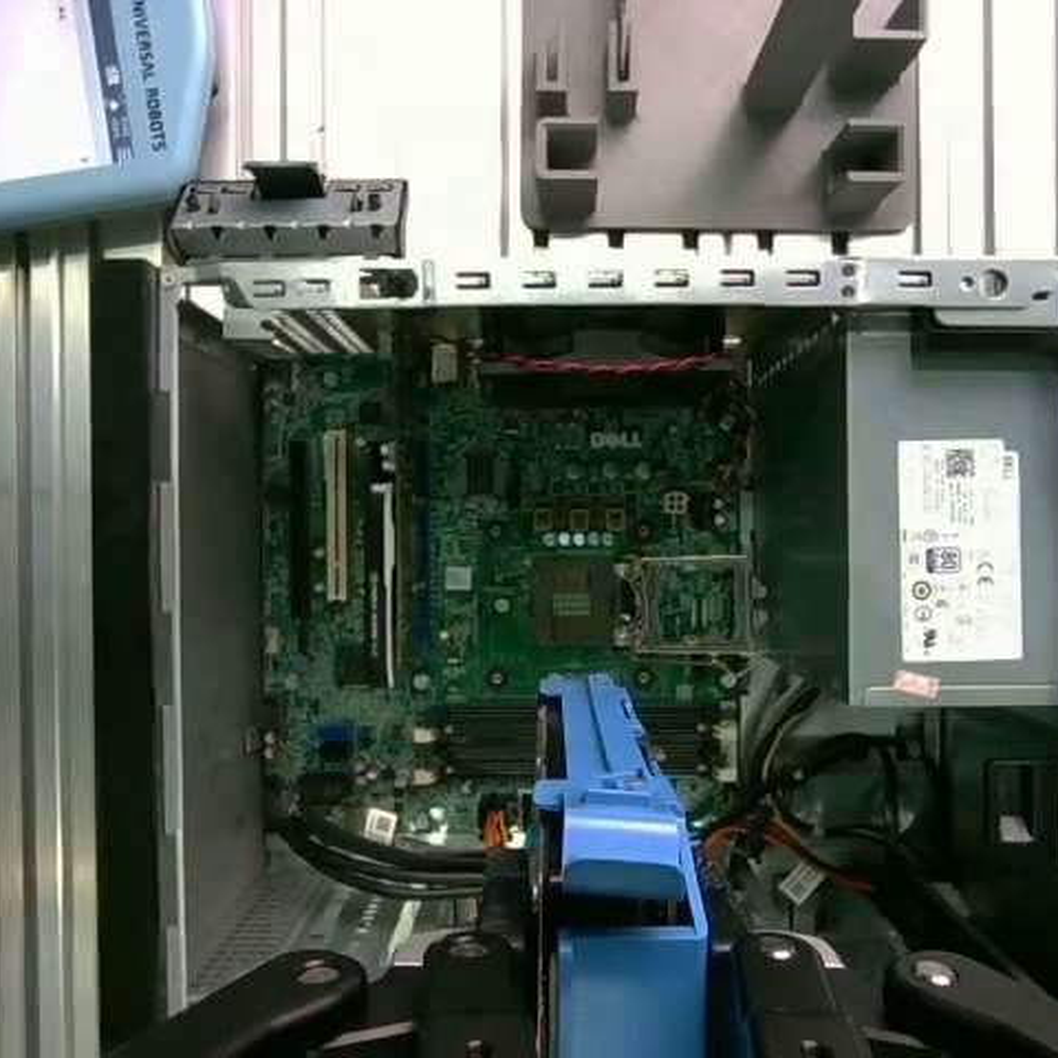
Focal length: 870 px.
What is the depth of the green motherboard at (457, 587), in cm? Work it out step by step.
True span ≈ 24.4 cm
Opposite edges: (266, 592), (750, 580)
Apparent span = √((750 − 266)² + (592 − 580)²) = 484 px
Depth = focal length × true span / apparent span = 870 × 24.4 / 484 = 43.9 cm
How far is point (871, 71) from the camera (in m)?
0.44
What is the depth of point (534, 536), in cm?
44.5
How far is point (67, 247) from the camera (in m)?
0.46
